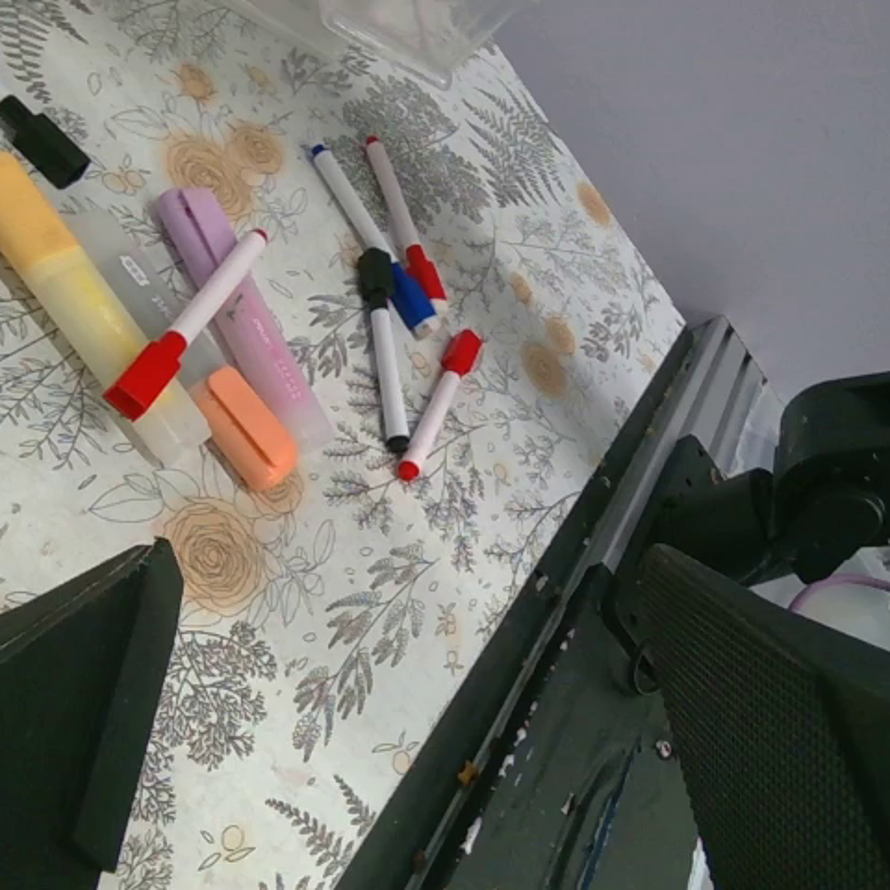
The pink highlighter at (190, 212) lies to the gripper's left.
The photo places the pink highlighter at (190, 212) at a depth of 31.1 centimeters.
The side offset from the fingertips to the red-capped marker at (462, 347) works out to 2.6 centimeters right.
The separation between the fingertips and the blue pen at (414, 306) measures 26.4 centimeters.
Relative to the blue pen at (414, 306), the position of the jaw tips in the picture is lower.
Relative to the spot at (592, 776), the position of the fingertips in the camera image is higher.
